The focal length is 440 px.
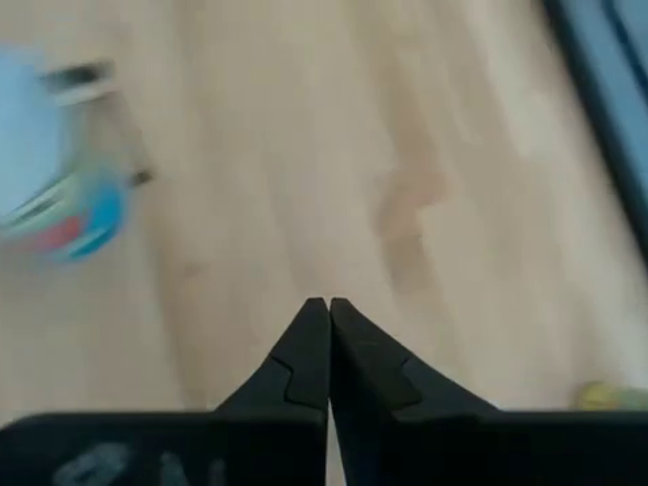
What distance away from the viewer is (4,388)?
1.104ft

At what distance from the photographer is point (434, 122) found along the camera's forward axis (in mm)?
480

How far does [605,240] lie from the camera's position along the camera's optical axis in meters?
0.498

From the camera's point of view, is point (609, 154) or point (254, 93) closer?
point (254, 93)

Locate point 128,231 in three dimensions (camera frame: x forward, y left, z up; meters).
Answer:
(0.391, 0.178, 0.010)

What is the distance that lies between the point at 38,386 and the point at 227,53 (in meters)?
0.353

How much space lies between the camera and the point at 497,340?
0.451m

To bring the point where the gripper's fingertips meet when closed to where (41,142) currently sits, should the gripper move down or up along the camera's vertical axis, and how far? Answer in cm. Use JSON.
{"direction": "up", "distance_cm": 5.7}

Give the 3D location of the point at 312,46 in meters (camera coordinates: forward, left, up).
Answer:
(0.466, 0.013, 0.207)

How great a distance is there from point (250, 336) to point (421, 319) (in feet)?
0.546

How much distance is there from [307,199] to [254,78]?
0.445 feet

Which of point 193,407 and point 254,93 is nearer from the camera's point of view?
point 193,407

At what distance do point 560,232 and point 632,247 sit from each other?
0.087m

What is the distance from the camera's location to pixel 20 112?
0.161 m

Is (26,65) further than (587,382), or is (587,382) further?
(587,382)

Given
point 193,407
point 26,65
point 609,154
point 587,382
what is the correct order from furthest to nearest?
1. point 609,154
2. point 587,382
3. point 193,407
4. point 26,65

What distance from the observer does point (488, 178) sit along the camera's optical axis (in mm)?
481

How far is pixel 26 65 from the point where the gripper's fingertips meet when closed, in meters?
0.156

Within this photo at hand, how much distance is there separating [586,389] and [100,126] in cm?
54.1

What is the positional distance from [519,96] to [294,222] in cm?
29.6

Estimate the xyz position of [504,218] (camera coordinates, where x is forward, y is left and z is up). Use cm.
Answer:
(47.8, -18.8, 2.6)

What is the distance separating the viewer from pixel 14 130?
0.525 ft

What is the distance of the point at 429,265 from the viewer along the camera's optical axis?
1.475 feet

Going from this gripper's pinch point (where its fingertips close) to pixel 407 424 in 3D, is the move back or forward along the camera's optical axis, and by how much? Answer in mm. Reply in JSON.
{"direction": "back", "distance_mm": 53}

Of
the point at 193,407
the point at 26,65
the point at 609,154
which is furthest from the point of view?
the point at 609,154

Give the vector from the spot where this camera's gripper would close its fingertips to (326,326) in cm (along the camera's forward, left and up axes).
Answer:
(-2.2, 0.2, 0.2)

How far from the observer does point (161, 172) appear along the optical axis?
1.337 feet
